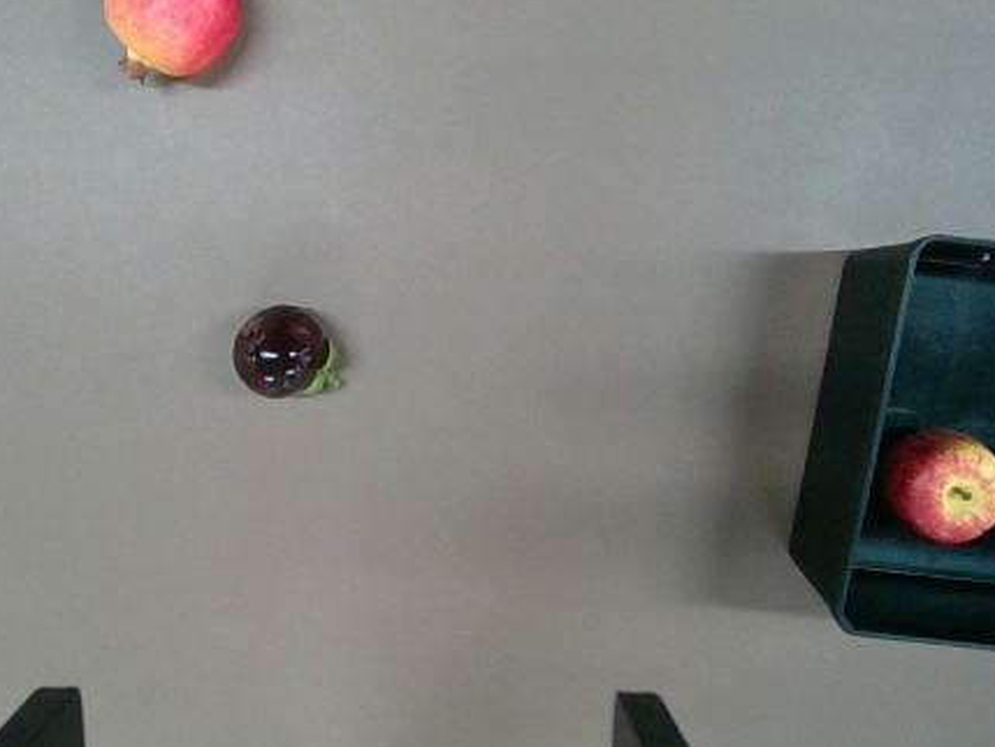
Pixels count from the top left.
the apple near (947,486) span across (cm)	7.3
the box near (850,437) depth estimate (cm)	55.5
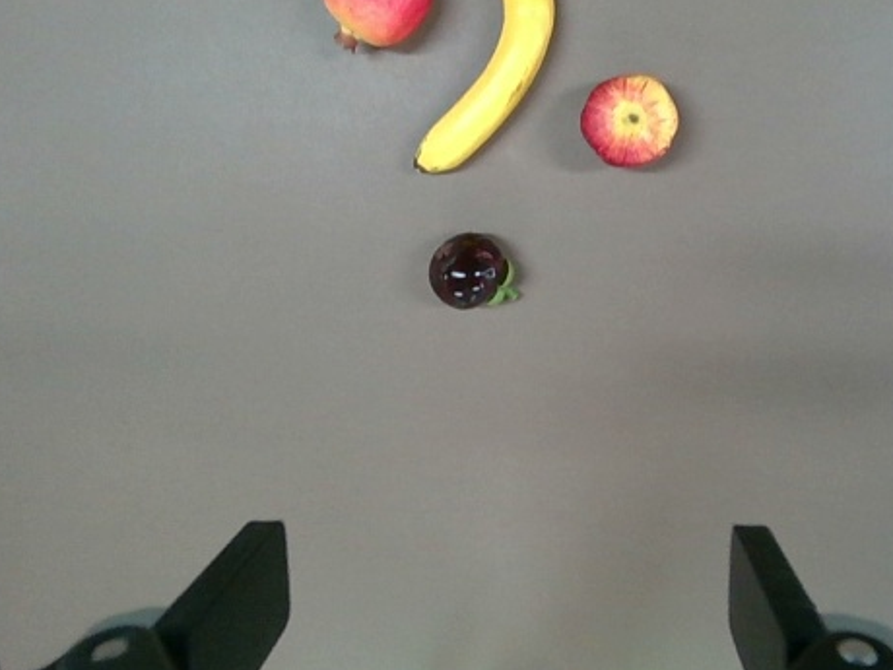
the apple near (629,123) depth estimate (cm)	54.3
